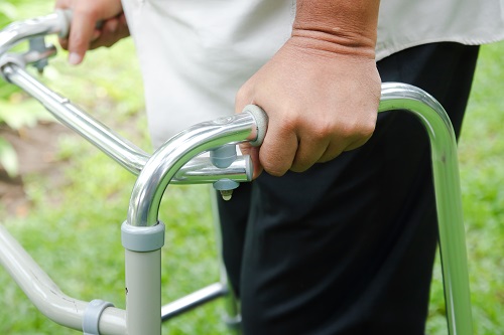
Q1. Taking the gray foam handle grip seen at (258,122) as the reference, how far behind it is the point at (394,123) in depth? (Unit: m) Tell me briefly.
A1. 0.23 m, approximately.

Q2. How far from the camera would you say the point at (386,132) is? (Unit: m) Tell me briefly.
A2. 1.26 m or so.

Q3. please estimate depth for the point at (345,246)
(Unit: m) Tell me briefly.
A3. About 1.31 m from the camera.

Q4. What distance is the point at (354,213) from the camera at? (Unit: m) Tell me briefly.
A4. That's 1.28 m.

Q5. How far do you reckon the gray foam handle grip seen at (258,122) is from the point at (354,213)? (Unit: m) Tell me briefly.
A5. The distance is about 0.28 m.

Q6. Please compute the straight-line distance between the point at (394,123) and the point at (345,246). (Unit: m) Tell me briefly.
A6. They're about 0.15 m apart.

